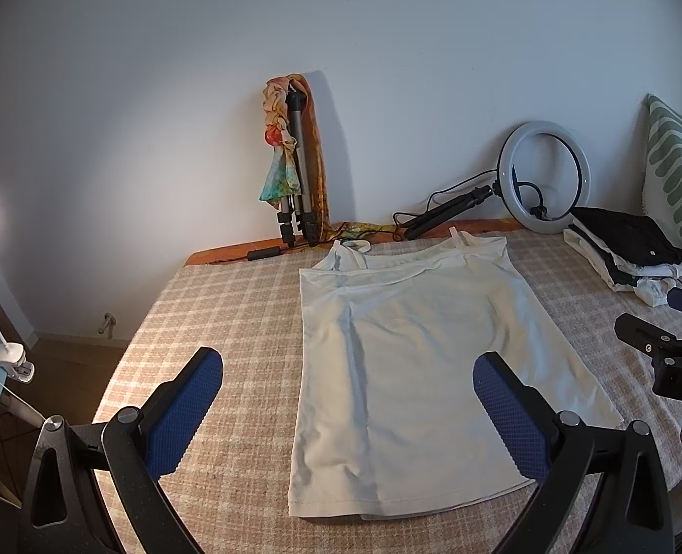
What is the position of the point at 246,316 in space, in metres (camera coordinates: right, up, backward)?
(-0.149, -0.063, -0.450)

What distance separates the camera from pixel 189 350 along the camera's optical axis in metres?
0.398

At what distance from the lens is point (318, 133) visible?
0.501m

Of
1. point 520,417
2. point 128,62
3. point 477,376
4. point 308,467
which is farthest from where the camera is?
point 128,62

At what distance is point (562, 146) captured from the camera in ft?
1.692

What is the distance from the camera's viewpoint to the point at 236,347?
1.301 ft

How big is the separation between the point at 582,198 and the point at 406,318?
55.1 centimetres

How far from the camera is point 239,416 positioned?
0.300 m

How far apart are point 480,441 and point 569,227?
520 millimetres

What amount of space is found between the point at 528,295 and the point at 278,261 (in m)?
0.455

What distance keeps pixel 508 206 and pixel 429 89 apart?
11.77 inches

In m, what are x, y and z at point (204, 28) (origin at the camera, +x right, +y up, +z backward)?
(-0.275, 0.495, -0.390)

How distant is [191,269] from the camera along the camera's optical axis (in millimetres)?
598

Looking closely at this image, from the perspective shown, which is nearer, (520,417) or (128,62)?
(520,417)

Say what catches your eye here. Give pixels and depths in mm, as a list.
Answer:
- checked bed cover (226, 320): 447 mm

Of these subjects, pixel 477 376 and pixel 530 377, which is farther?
pixel 530 377

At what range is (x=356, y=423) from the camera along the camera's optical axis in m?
0.271

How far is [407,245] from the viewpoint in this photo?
22.41 inches
